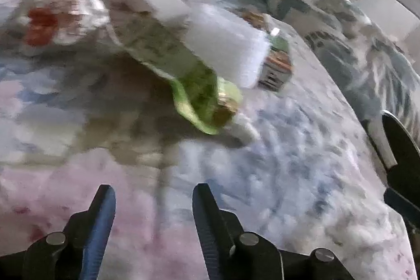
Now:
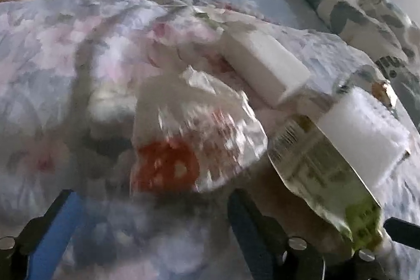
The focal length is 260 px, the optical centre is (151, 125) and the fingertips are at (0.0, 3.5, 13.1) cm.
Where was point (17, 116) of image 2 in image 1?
out of view
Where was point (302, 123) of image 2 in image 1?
[142, 14]
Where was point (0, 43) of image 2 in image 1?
out of view
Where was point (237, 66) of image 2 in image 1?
[129, 5]
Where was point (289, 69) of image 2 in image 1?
[168, 4]
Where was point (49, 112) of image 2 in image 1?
out of view
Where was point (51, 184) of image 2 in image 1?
out of view
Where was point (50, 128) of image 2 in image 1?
out of view
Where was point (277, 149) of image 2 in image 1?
[121, 29]
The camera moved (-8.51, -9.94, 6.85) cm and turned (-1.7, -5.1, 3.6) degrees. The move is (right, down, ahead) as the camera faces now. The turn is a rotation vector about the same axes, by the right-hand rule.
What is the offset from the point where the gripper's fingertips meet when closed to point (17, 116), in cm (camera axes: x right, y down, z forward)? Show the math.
Match in image 1: out of view, so can't triangulate
Depth ≈ 16.4 cm
Right of the camera ≈ -9.4 cm
Down from the camera ≈ -0.6 cm
Offset = (right, down, depth) - fingertips = (-9.4, -0.6, 16.4) - (0.0, 3.5, 13.1) = (-9.4, -4.1, 3.3) cm
Between the fingers? no
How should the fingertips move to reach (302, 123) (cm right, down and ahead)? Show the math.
Match in image 1: (142, 14)
Lens distortion: too large to triangulate
Depth ≈ 13.7 cm
Right of the camera ≈ 9.1 cm
Down from the camera ≈ -0.1 cm
Offset = (right, down, depth) - fingertips = (9.1, -0.1, 13.7) - (0.0, 3.5, 13.1) = (9.1, -3.6, 0.6) cm
Between the fingers? no
